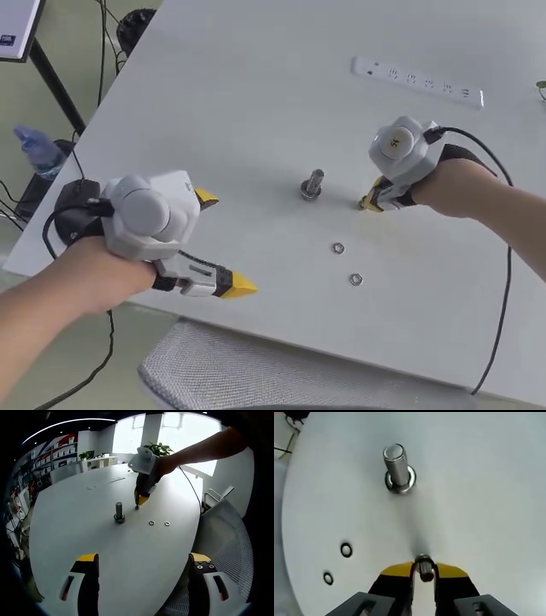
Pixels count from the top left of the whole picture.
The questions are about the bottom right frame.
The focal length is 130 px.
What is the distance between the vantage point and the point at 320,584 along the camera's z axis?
14.3 centimetres

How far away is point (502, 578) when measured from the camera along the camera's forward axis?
132 mm

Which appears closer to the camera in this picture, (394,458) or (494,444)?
(394,458)

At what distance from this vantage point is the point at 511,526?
14.4 cm

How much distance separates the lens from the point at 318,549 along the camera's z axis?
15.3 centimetres

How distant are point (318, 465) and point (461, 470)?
229mm

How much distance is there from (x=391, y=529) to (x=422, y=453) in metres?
0.110

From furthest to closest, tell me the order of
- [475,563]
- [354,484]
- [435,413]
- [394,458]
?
[435,413] → [354,484] → [475,563] → [394,458]

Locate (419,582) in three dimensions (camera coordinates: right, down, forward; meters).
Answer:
(0.010, 0.079, 0.140)

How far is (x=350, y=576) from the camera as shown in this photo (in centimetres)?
14.5

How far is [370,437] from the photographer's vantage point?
0.597 ft

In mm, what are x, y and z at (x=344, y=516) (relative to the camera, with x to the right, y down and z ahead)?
(-86, 4, 160)

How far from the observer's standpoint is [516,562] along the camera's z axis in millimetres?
133

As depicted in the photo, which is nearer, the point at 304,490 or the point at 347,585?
the point at 347,585

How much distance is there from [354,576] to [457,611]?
0.135 metres

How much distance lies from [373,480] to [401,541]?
86 mm

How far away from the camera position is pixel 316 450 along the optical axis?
18.7 cm
